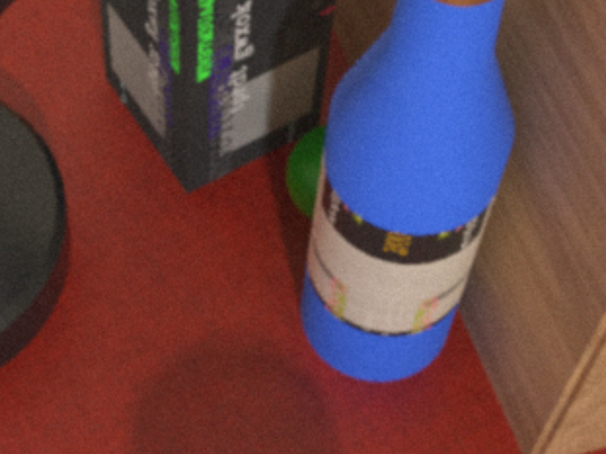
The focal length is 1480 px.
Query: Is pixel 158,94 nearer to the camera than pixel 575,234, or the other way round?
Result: Pretty sure it's pixel 575,234.
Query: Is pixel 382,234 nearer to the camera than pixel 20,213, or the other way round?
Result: Pretty sure it's pixel 382,234.
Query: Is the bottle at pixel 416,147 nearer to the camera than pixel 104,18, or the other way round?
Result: Pretty sure it's the bottle at pixel 416,147.
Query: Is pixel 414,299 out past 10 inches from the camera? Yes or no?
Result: Yes
